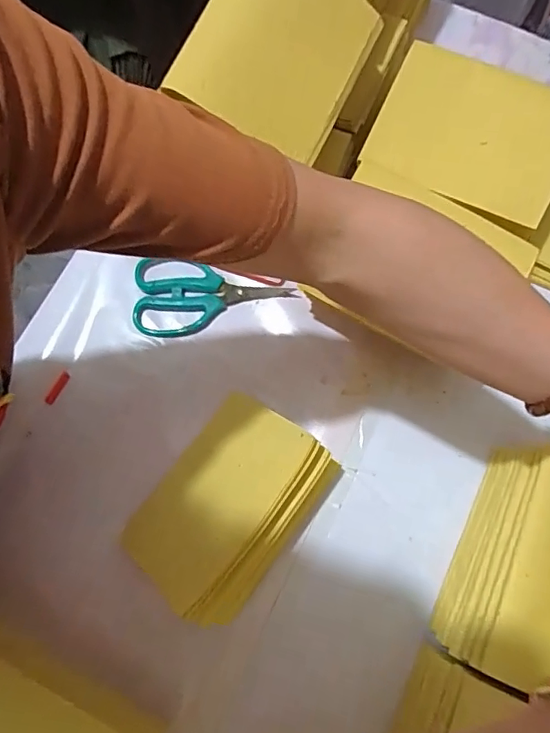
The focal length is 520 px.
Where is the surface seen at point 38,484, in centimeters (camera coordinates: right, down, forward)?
(-21.7, 10.9, 48.2)

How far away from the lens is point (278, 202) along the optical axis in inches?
9.51

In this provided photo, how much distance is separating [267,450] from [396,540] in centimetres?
14.4

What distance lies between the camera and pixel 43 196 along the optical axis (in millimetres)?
211

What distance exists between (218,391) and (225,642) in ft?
0.727

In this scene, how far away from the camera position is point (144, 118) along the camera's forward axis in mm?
215

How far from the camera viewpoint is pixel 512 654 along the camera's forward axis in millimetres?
325

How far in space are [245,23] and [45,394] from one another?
0.391m

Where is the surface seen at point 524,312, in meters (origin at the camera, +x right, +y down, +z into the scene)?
(0.132, -0.028, 0.274)

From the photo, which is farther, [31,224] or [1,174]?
[31,224]

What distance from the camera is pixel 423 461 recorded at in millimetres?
463

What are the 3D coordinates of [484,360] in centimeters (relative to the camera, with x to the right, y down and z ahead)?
(11.5, -0.3, 28.6)

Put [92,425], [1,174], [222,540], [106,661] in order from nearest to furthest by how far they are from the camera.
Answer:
[1,174] < [222,540] < [106,661] < [92,425]

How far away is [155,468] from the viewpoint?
499 mm

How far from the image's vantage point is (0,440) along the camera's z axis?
0.481 metres

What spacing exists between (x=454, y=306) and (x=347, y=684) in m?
0.328

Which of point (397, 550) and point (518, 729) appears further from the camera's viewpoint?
point (397, 550)

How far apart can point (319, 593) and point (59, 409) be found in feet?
0.956

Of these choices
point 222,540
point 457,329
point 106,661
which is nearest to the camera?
point 457,329

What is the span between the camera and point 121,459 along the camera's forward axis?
497 millimetres

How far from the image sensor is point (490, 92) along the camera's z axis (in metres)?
0.444

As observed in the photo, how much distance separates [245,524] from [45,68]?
0.305m
